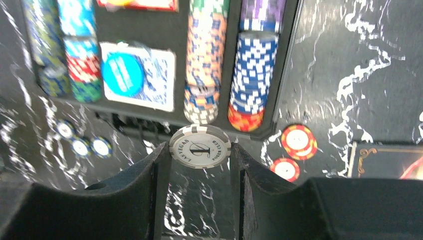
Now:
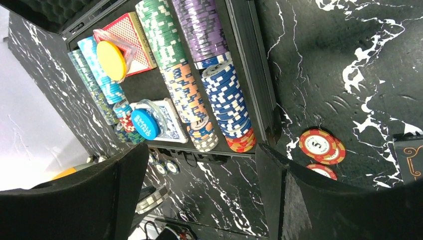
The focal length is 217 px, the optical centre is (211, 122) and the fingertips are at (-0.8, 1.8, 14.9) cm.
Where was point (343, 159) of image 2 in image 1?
[312, 156]
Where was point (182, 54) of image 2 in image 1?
[227, 6]
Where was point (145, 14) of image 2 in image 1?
out of view
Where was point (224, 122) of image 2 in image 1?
[246, 94]
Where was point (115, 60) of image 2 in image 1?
out of view
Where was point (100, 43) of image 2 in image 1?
out of view
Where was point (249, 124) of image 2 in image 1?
[265, 103]
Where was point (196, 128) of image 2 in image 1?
[201, 95]
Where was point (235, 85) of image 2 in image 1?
[274, 59]
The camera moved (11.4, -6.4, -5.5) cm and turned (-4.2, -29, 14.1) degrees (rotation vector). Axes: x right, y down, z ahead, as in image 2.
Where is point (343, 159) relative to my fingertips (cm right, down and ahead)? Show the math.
Match in image 1: (312, 156)
Lens distortion: small
Corrected for the turn = (312, 156) rotated by (4.2, 29, -14.1) degrees = (514, 96)
Parallax in x = 514 - 343 = 171 px
Pixels from centre = 514 - 211 = 303 px
Depth = (focal length * move right - pixels from centre * move ahead) / parallax = (217 * 11.4 - 303 * (-5.5)) / 171 = (2473.8 - (-1666.5)) / 171 = 4140.3 / 171 = 24.2 cm
Right of the camera = (x - centre x) * depth / focal length = (343 - 211) * 24.2 / 217 = 14.7 cm
Down from the camera = (y - centre y) * depth / focal length = (159 - 122) * 24.2 / 217 = 4.1 cm
From the fingertips = (right, down, depth) - fingertips = (14.7, 4.1, 24.2) - (-0.8, 1.8, 14.9) = (15.5, 2.3, 9.3) cm
Between the fingers? no
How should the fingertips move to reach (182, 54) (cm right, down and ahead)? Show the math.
Match in image 1: (227, 6)
Lens distortion: small
Corrected for the turn = (227, 6) rotated by (4.2, 29, -14.1) degrees = (315, -51)
Parallax in x = 315 - 182 = 133 px
Pixels from centre = 315 - 211 = 104 px
Depth = (focal length * move right - pixels from centre * move ahead) / parallax = (217 * 11.4 - 104 * (-5.5)) / 133 = (2473.8 - (-572)) / 133 = 3045.8 / 133 = 22.9 cm
Right of the camera = (x - centre x) * depth / focal length = (182 - 211) * 22.9 / 217 = -3.1 cm
Down from the camera = (y - centre y) * depth / focal length = (54 - 122) * 22.9 / 217 = -7.2 cm
From the fingertips = (right, down, depth) - fingertips = (-3.1, -7.2, 22.9) - (-0.8, 1.8, 14.9) = (-2.3, -9.0, 8.0) cm
Between the fingers? no
